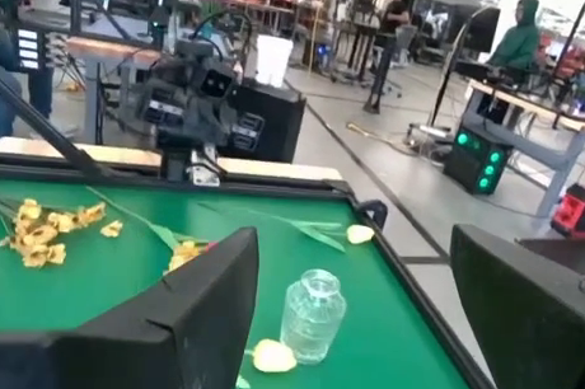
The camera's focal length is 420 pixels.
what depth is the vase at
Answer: Approximately 46.7 cm.
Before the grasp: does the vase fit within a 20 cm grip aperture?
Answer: yes
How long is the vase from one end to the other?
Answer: About 11.0 cm.
